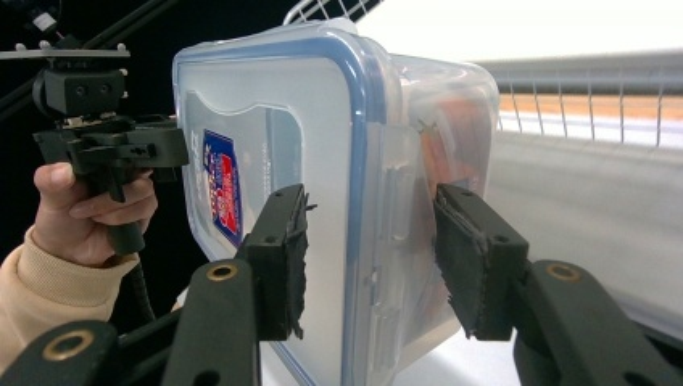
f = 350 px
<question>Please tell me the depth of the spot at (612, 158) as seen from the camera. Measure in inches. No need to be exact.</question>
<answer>13 in.</answer>
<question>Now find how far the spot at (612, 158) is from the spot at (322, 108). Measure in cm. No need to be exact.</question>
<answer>36 cm.</answer>
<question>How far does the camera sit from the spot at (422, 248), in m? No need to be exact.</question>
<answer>0.10 m.</answer>
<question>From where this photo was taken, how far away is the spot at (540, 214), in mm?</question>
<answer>330 mm.</answer>
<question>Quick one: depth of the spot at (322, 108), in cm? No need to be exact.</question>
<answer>10 cm.</answer>
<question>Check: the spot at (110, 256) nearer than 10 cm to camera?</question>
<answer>No.</answer>
